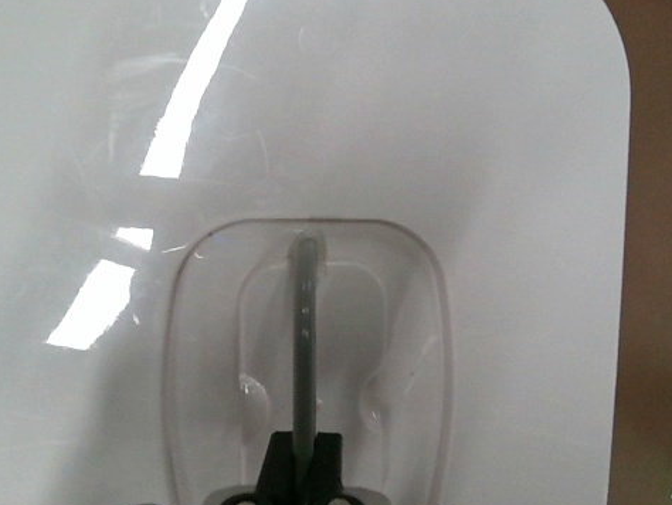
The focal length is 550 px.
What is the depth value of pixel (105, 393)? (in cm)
About 18.3 centimeters.
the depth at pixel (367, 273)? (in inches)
About 7.8 inches.
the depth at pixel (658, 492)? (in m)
About 0.577 meters.
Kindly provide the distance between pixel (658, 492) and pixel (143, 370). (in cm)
About 60.7 centimeters.
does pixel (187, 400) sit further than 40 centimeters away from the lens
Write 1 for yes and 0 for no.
0
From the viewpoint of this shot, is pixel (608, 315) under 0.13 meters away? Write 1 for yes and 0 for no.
0
